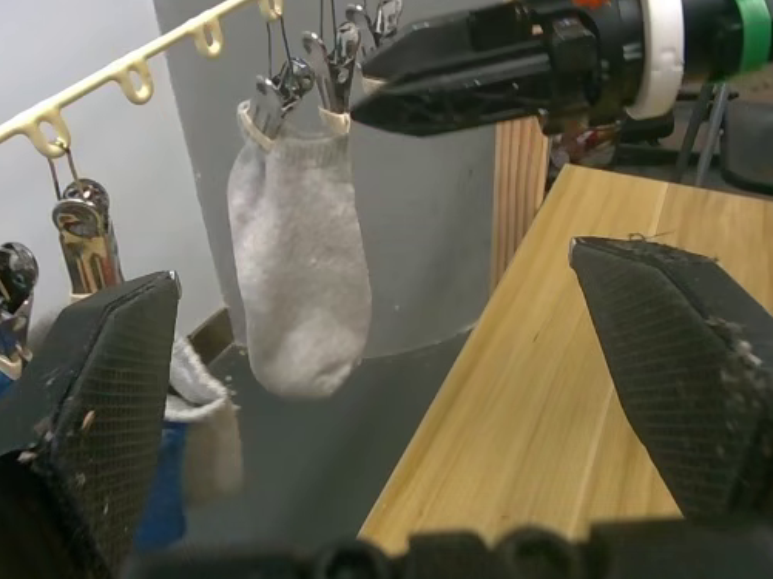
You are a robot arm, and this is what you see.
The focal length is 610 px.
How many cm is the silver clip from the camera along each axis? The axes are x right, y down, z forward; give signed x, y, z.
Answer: -7.8, -0.9, 18.9
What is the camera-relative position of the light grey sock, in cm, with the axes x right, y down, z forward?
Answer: -1.5, 1.1, 30.8
